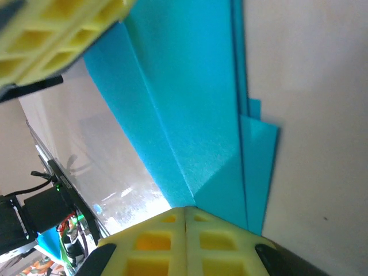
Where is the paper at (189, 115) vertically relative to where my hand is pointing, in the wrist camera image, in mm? Up 47 millimeters
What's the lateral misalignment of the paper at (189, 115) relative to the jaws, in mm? Right 1 millimeter
